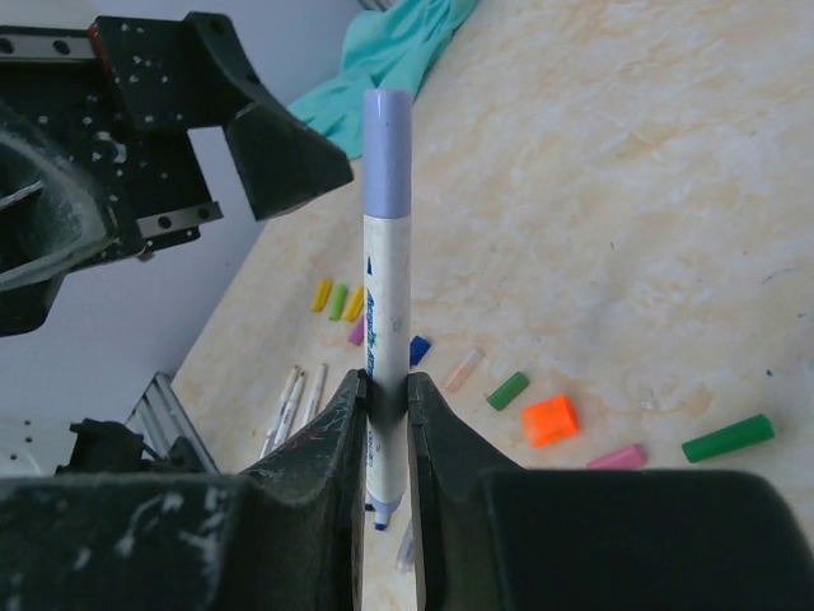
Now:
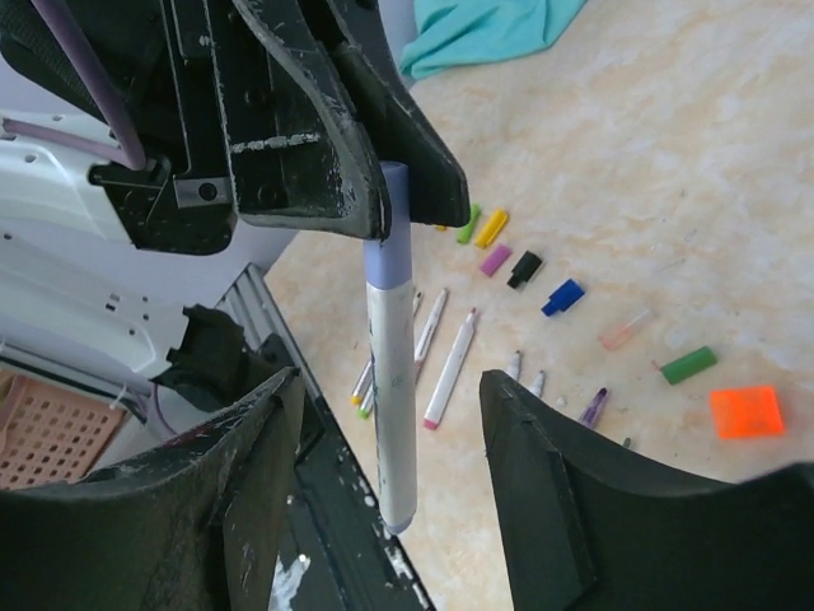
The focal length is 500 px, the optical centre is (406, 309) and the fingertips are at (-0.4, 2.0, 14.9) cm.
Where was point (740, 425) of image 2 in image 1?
[545, 433]
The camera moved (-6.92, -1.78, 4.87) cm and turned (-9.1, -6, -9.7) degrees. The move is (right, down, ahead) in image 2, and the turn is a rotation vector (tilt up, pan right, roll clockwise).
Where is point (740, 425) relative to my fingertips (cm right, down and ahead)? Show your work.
Match in image 1: (545, 433)
Lens distortion: small
With the camera's turn undone = (545, 433) rotated by (9.1, 6, 9.7) degrees = (581, 380)
Disparity in x = 581 - 740 = -159 px
Pixels from centre = 581 - 406 = 175 px
Depth = (focal length × move right - pixels from centre × move ahead) / disparity = (500 × (-6.92) - 175 × 4.87) / (-159) = (-3460 - 852.25) / (-159) = -4312.25 / (-159) = 27.1 cm
Right of the camera ≈ 18.4 cm
Down from the camera ≈ 6.4 cm
Offset = (right, down, depth) - fingertips = (18.4, 6.4, 27.1) - (-0.4, 2.0, 14.9) = (18.8, 4.4, 12.2) cm
Would closing now pinch that exact spot? no
